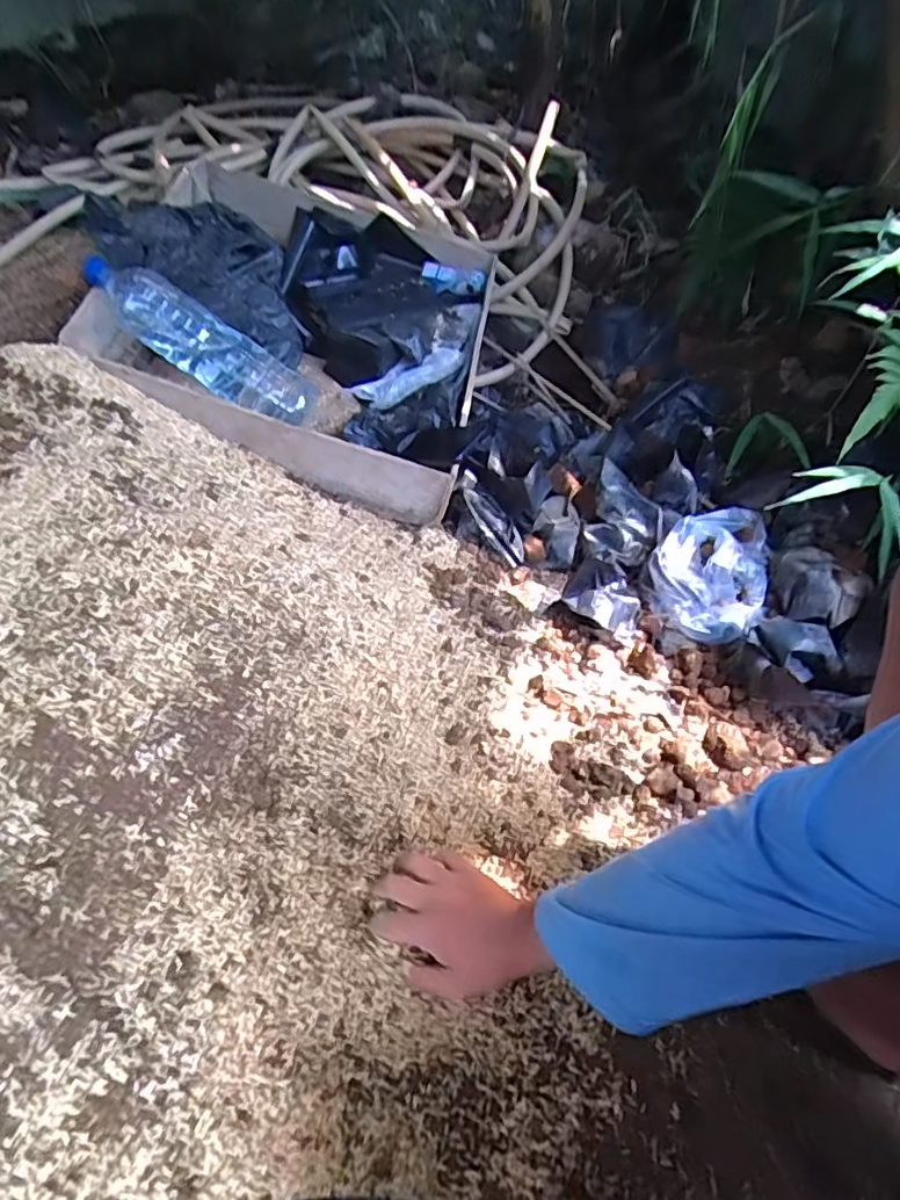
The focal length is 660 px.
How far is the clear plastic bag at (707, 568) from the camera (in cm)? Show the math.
Endpoints: (715, 510), (715, 645)
True span ≈ 18.0 cm
Apparent span = 645 - 510 = 135 px
Distance from the camera = focal length · true span / apparent span = 660 · 18.0 / 135 = 88.0 cm
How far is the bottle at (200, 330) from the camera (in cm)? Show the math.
Endpoints: (85, 265), (308, 418)
True span ≈ 36.0 cm
Apparent span = √((308 - 85)² + (418 - 265)²) = 270 px
Distance from the camera = focal length · true span / apparent span = 660 · 36.0 / 270 = 88.0 cm
